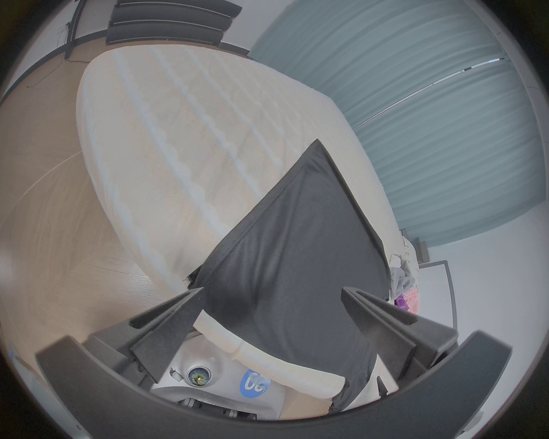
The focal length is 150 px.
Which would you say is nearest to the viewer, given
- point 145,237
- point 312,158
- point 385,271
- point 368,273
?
point 145,237

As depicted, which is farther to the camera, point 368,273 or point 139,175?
point 368,273

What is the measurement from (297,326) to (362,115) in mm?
1721

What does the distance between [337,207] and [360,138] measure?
55.85 inches

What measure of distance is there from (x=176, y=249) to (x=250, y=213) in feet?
0.31

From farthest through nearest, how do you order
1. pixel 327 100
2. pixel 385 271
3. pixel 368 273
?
1. pixel 327 100
2. pixel 385 271
3. pixel 368 273

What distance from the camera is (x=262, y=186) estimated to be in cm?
21.5

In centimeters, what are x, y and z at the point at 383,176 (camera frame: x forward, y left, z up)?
(133.2, -117.3, 45.9)

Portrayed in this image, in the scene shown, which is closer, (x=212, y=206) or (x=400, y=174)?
(x=212, y=206)

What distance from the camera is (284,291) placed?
18.3 cm

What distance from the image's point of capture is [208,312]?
12.7 cm

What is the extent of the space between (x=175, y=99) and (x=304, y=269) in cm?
31.9

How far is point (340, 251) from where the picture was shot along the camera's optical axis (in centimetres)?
30.0

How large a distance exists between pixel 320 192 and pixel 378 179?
1064mm

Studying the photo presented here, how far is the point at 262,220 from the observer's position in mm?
192

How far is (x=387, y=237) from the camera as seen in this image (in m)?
0.69

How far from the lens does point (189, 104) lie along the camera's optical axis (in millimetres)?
168

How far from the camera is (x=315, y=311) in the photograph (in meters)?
0.21

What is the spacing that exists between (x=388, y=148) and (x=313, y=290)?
1651mm

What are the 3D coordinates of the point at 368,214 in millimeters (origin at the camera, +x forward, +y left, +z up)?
(532, -376, 22)

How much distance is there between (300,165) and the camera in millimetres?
283

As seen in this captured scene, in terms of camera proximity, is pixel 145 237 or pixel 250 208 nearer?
pixel 145 237

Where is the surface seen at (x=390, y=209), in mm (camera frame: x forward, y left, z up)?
(1065, -991, 86)
